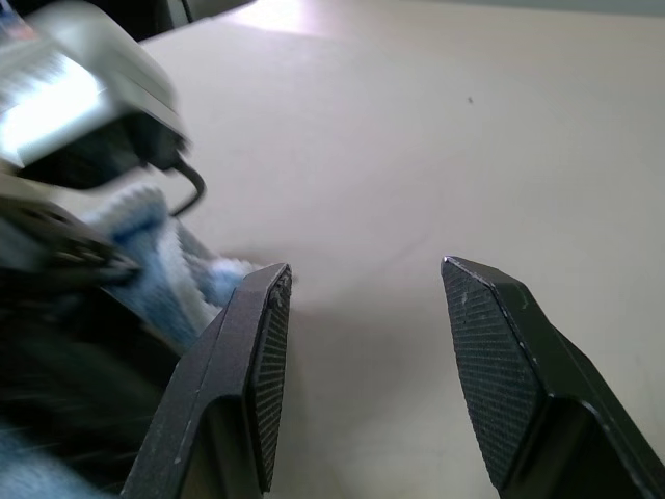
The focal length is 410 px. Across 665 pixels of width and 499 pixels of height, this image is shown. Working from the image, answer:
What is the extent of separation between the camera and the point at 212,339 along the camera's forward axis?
2.73 inches

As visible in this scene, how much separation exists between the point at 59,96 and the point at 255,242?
13.3cm

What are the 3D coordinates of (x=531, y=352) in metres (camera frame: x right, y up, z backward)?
(0.032, -0.016, -0.063)

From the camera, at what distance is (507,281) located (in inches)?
3.04

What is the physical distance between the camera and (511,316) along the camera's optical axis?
2.74 inches

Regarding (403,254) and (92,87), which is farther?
(403,254)

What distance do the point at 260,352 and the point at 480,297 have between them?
0.044 m

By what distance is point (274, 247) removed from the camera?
22.4 cm

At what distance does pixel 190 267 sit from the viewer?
0.154 m

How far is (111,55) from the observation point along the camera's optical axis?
0.107 meters

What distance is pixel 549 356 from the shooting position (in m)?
0.063

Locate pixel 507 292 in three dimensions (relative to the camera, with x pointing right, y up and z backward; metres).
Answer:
(0.033, -0.008, -0.074)

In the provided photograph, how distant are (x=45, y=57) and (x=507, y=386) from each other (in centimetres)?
13.0

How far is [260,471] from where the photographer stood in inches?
2.69

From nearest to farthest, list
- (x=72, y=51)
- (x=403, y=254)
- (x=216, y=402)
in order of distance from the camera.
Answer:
1. (x=216, y=402)
2. (x=72, y=51)
3. (x=403, y=254)

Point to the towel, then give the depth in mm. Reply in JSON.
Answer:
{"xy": [156, 282], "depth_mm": 144}

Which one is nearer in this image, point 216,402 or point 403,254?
point 216,402
